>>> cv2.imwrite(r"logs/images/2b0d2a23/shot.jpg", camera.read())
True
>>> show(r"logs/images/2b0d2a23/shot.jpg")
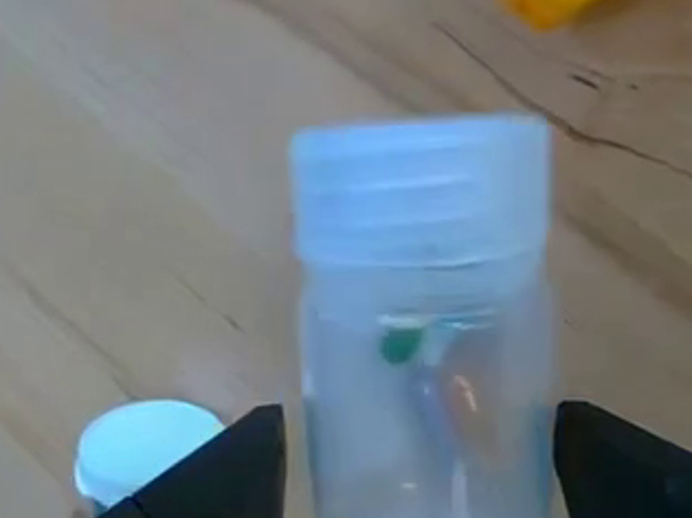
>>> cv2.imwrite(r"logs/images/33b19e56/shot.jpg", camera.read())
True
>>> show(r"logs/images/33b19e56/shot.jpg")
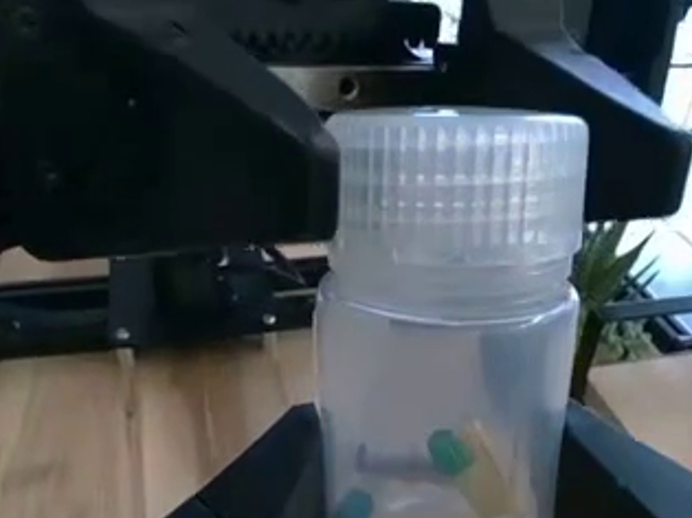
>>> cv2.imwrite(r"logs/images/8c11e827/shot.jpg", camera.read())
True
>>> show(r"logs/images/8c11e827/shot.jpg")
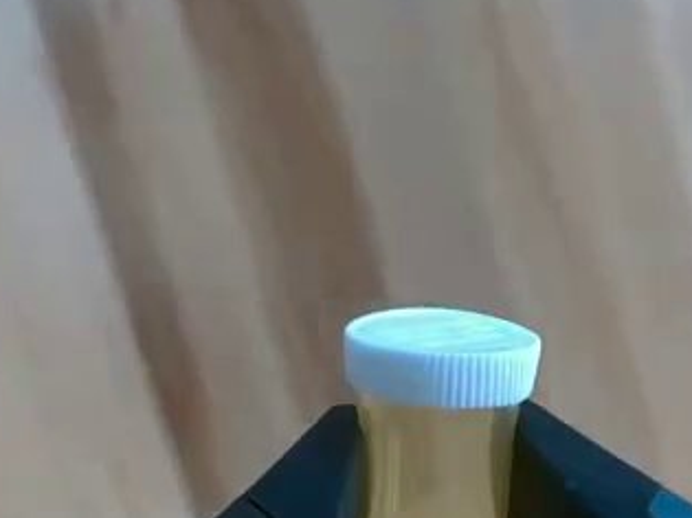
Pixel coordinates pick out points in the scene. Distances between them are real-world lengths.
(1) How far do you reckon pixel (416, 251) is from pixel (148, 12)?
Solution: approximately 0.120 m
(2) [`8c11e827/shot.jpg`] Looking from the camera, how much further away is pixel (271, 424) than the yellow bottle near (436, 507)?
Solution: approximately 0.150 m
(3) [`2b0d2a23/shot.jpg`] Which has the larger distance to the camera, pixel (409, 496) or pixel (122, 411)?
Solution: pixel (122, 411)
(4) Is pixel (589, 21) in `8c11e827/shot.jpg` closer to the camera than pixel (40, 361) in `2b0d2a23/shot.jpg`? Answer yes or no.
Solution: no
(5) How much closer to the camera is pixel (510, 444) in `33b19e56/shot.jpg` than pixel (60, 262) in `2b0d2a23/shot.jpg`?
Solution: 0.059 m
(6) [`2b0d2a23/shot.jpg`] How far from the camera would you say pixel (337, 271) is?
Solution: approximately 0.099 m
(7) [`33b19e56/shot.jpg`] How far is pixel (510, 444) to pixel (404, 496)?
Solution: approximately 0.015 m
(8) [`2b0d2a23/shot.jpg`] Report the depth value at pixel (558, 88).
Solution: approximately 0.095 m
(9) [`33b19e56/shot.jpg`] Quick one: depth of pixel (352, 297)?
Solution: approximately 0.089 m
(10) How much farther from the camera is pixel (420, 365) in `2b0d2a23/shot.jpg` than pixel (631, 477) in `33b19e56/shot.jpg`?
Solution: 0.022 m
